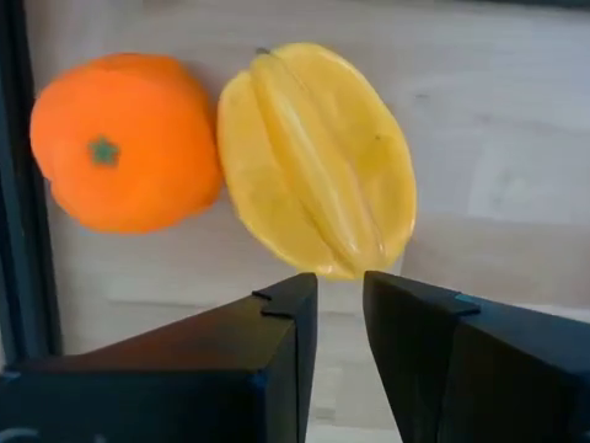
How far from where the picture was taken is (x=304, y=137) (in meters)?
0.142

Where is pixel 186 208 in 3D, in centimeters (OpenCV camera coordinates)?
(-4.5, -0.5, 16.7)

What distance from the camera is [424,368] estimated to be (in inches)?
2.80

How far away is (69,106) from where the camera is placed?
0.468 feet

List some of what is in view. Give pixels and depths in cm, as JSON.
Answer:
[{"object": "orange", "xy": [124, 140], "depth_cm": 15.0}, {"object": "yellow starfruit", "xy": [315, 160], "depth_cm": 14.4}]

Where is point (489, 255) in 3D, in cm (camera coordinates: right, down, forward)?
(10.5, 1.8, 21.2)

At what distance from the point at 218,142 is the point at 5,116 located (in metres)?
0.106

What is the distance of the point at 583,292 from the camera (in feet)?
0.713

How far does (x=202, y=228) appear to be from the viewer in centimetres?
21.1

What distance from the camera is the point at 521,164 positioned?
0.651 ft

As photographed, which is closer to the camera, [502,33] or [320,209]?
[320,209]

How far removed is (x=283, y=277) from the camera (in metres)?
0.218

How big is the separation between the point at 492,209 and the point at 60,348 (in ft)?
0.836

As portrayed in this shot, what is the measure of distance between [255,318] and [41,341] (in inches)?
8.45

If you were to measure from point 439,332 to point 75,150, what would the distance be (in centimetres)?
13.8

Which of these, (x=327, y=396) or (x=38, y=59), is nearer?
(x=38, y=59)

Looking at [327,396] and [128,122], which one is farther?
[327,396]

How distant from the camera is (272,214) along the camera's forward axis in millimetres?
161
